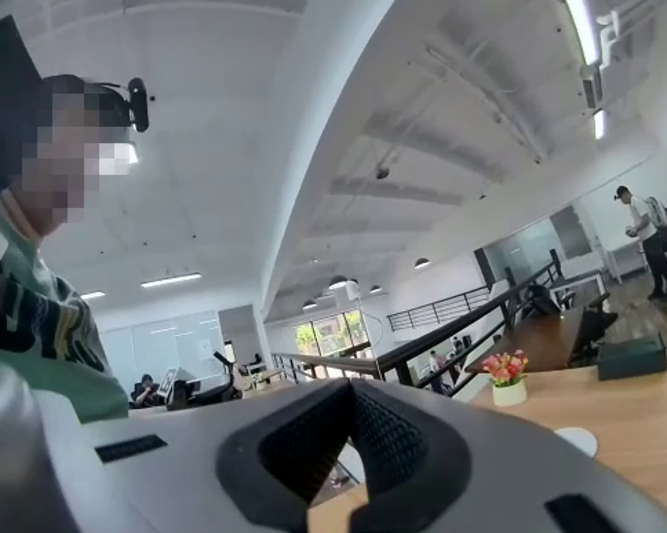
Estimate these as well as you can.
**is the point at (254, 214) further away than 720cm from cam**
No

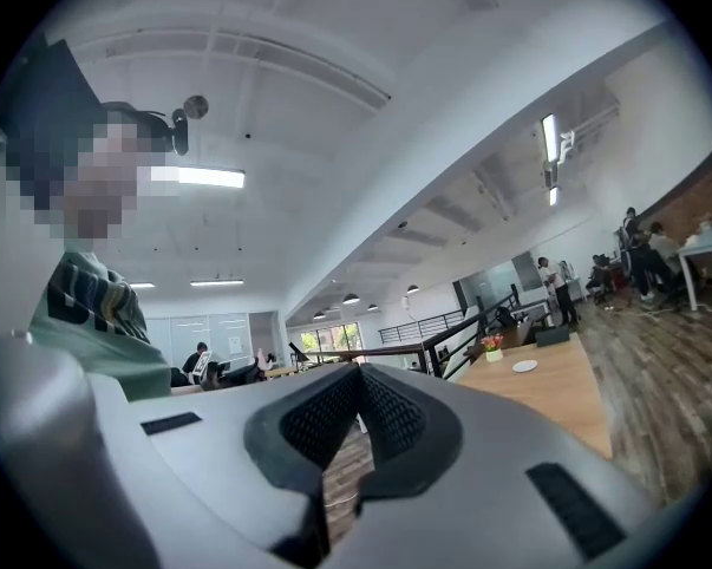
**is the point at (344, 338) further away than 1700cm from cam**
No

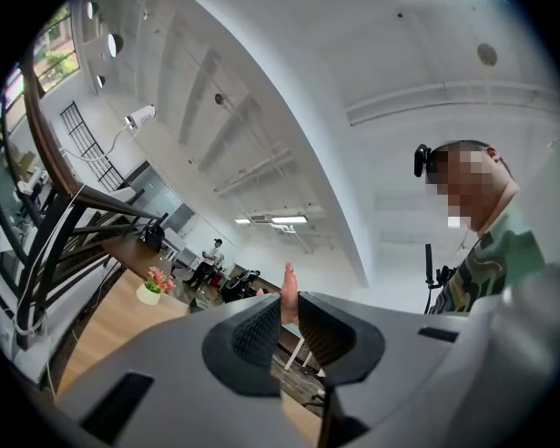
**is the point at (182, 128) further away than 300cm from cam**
Yes

